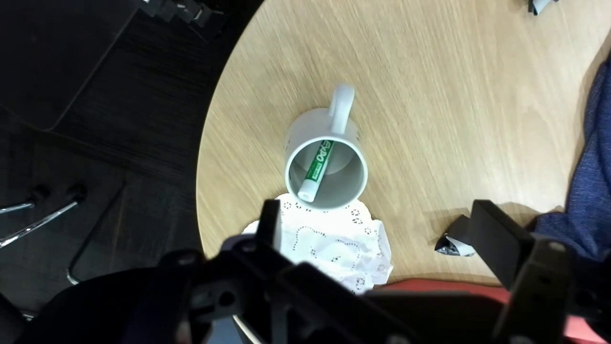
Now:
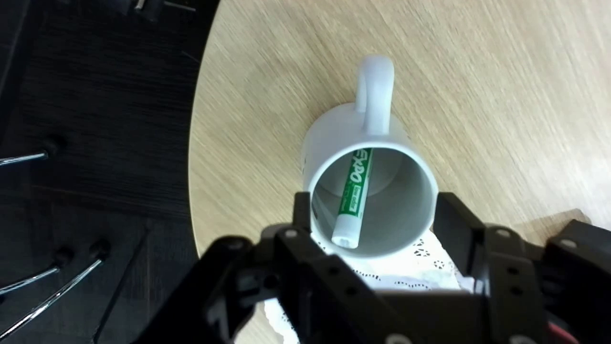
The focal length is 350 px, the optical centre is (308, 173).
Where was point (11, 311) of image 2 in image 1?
out of view
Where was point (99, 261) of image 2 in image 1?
[75, 203]
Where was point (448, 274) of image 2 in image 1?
[373, 239]
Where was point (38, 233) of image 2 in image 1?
[17, 167]
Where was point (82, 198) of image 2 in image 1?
[68, 141]
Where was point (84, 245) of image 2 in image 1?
[61, 186]
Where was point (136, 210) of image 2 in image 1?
[118, 162]
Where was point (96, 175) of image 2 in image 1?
[86, 123]
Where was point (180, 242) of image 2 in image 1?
[154, 198]
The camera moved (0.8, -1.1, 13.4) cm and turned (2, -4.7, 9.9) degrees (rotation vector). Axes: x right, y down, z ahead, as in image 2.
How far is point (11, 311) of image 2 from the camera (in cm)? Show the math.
Same point in image 1: out of view, so can't triangulate
Depth ≈ 138.5 cm
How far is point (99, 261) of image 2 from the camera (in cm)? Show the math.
Same point in image 1: (75, 203)
Lens distortion: small
With the camera's turn undone = (75, 203) rotated by (-2, 4.7, -9.9) degrees = (122, 249)
Parallax in x = 122 - 99 = 23 px
Pixels from centre = 122 - 308 = -186 px
Depth = (focal length × move right - pixels from centre × move ahead) / parallax = (350 × 0.8 - (-186) × 13.4) / 23 = (280 - (-2492.4)) / 23 = 2772.4 / 23 = 120.5 cm
